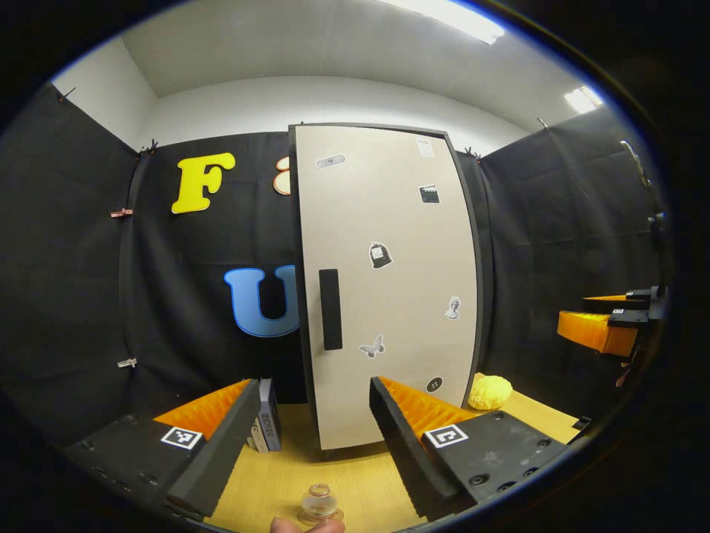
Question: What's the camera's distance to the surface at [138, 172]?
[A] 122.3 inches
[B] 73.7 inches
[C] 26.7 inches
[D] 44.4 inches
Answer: [C] 26.7 inches

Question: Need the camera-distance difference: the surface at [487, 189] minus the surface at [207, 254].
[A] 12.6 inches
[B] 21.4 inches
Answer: [A] 12.6 inches

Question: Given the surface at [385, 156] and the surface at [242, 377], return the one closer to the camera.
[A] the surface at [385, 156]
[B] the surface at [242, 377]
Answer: [A] the surface at [385, 156]

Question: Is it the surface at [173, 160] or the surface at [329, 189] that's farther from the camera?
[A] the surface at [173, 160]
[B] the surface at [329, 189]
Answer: [A] the surface at [173, 160]

